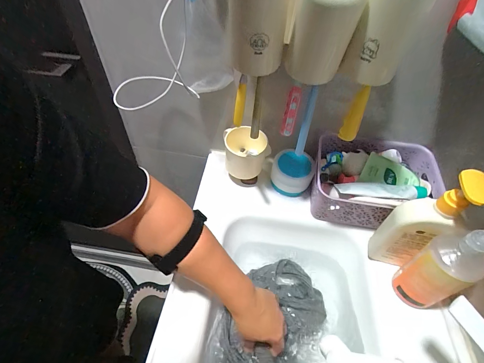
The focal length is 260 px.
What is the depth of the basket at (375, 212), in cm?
54.1
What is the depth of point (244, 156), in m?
0.524
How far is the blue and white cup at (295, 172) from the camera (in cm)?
56.9
